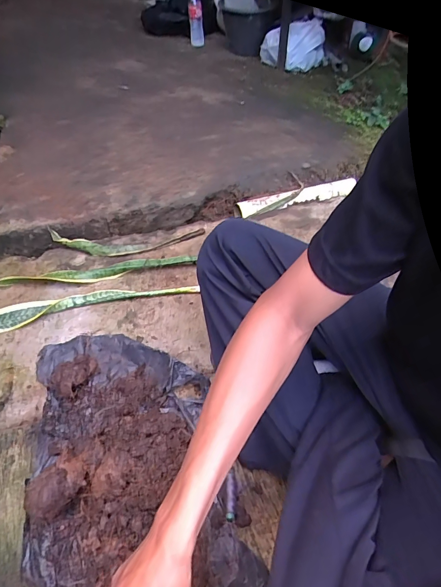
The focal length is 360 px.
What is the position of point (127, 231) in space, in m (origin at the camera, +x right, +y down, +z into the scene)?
(-0.276, -0.185, 1.075)

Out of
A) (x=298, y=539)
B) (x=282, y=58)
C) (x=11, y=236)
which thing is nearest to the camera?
(x=298, y=539)

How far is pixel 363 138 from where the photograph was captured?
4.160 feet

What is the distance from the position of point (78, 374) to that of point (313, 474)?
0.42 m

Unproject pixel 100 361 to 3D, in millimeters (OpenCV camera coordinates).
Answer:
(-232, 132, 699)

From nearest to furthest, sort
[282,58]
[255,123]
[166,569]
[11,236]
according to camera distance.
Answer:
[166,569] → [11,236] → [255,123] → [282,58]

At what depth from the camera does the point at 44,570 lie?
48.8 centimetres

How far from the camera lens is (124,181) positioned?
1.12m

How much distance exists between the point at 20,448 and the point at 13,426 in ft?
0.17

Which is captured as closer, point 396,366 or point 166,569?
point 166,569

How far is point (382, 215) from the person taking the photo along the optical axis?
0.988 feet

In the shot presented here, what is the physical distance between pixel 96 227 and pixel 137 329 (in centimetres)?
42.8

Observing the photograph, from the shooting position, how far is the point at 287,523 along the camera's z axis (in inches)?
16.01

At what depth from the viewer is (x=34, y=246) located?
40.32 inches

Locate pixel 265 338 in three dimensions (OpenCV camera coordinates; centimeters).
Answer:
(4.5, 4.5, 36.4)

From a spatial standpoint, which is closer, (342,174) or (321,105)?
(342,174)

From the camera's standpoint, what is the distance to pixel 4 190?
1.09 metres

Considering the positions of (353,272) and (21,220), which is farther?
(21,220)

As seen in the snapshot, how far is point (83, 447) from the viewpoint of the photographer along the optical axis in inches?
22.05

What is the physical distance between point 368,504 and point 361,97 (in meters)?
1.50

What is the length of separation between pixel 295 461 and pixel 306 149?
3.446 ft

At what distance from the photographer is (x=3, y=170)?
1208mm

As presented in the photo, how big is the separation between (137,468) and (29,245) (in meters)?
0.75
